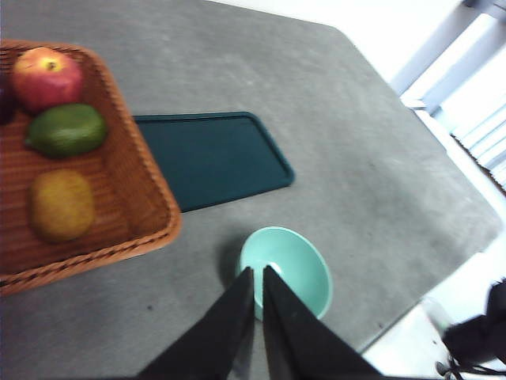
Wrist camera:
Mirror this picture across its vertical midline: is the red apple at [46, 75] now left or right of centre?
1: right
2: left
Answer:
1
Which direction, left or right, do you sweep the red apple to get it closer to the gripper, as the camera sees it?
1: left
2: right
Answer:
2
